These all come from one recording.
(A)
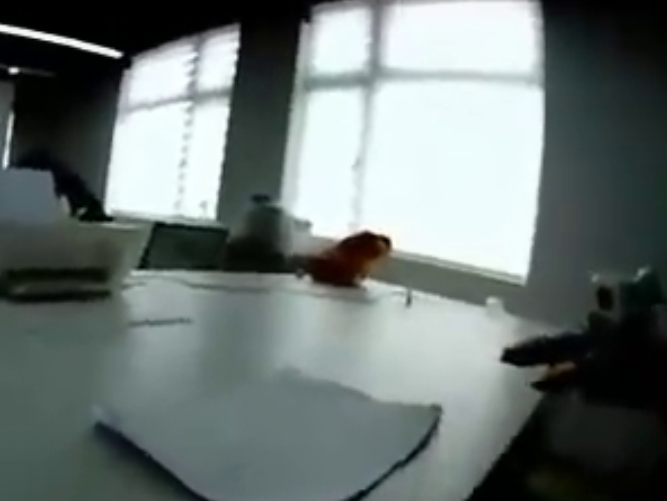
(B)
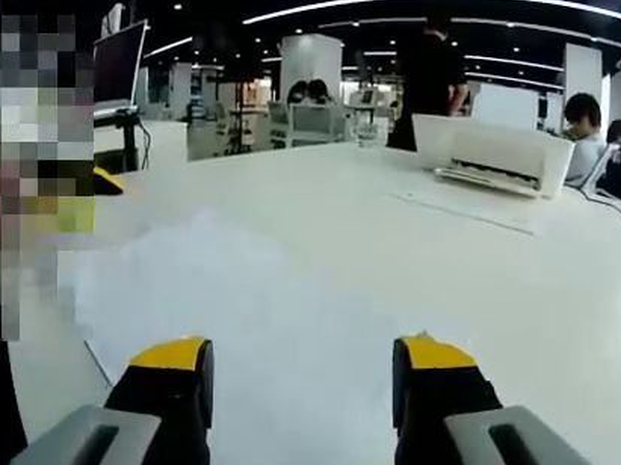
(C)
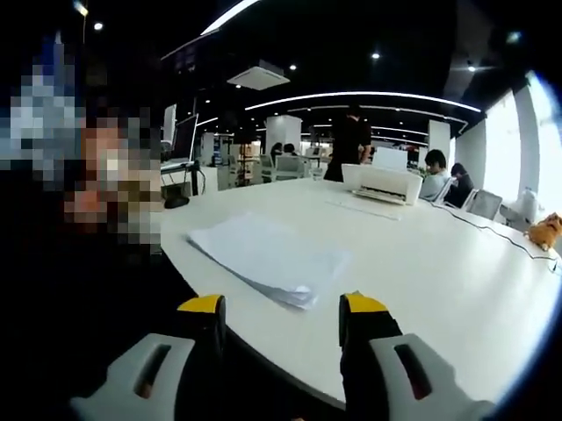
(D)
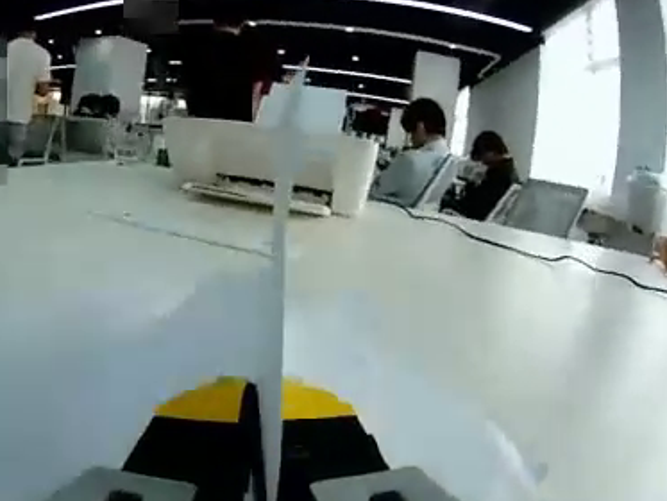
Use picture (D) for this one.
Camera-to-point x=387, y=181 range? 1.86 metres
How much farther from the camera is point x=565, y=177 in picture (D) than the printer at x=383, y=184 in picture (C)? 2.24 metres
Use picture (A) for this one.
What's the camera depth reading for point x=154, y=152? 4.08 metres
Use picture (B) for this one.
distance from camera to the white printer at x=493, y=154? 0.68 metres
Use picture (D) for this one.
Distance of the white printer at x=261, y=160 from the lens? 0.70 metres
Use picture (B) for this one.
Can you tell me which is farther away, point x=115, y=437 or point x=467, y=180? point x=467, y=180
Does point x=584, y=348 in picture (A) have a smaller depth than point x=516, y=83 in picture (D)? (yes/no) yes
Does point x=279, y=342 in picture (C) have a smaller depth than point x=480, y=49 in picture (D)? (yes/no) yes
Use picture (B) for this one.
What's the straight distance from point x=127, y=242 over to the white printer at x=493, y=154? 0.77 metres
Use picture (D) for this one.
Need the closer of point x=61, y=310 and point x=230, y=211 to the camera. point x=61, y=310
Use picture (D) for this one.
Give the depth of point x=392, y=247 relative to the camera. 0.54 metres
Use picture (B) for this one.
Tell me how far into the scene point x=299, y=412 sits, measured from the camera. 0.15 metres
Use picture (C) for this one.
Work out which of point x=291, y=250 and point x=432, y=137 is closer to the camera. point x=291, y=250
